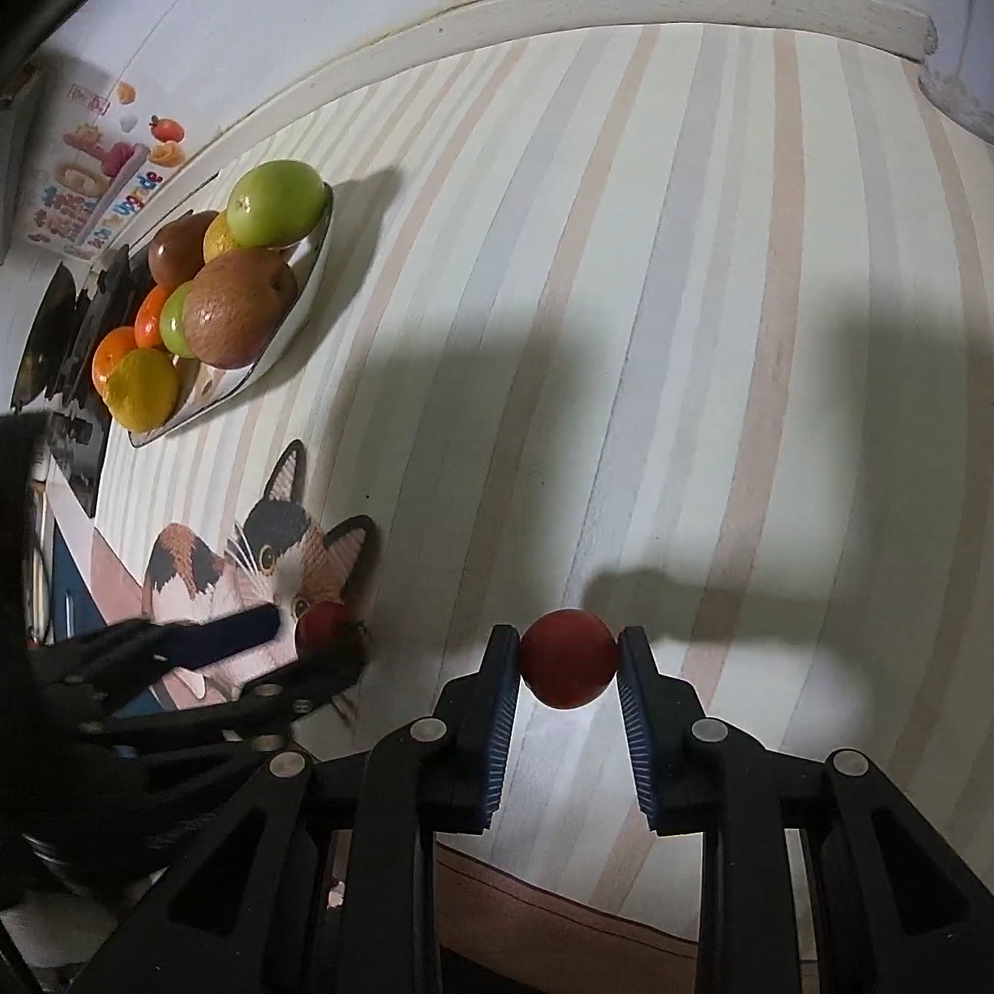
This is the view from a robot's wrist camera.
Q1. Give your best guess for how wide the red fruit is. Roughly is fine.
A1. about 26 millimeters

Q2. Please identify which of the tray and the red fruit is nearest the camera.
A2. the red fruit

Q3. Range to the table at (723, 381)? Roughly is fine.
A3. about 148 millimeters

